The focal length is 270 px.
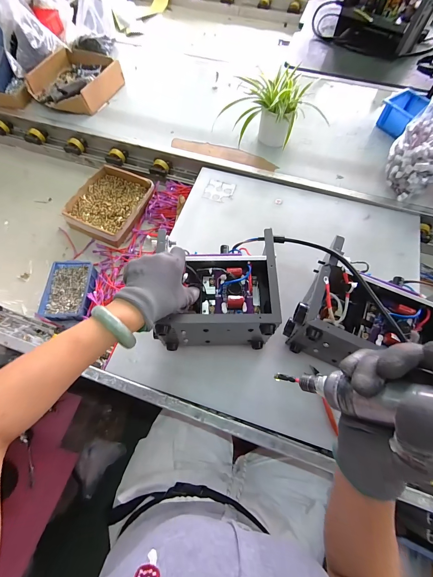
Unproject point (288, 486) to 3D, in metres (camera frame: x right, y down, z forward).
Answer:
(0.143, 0.395, 0.530)

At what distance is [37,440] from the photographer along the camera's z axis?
2.673 ft

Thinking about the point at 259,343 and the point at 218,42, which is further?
the point at 218,42

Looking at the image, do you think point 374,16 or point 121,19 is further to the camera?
point 121,19

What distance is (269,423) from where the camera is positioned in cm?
49.8

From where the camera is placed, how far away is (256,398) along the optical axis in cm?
51.9

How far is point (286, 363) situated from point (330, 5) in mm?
1404

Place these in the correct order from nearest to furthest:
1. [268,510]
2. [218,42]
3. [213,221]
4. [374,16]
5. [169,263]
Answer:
[169,263]
[268,510]
[213,221]
[374,16]
[218,42]

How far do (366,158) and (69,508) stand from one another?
61.28 inches

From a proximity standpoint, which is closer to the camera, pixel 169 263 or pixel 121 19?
pixel 169 263

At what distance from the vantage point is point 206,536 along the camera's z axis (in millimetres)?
247

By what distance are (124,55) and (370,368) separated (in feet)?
4.249

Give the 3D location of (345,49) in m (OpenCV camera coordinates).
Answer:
(0.475, -0.883, 0.984)

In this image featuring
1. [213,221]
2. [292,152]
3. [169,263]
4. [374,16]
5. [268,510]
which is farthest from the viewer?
[374,16]

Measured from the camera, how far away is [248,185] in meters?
0.725

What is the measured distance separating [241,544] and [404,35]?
4.614 ft

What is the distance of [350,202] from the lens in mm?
698

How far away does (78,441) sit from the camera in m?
1.069

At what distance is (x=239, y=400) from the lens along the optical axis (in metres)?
0.524

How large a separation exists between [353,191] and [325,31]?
86.6 cm

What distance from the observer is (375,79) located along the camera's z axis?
0.990m

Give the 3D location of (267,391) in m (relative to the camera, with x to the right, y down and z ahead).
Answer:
(0.098, 0.199, 0.517)

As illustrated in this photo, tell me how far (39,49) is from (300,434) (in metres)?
1.294
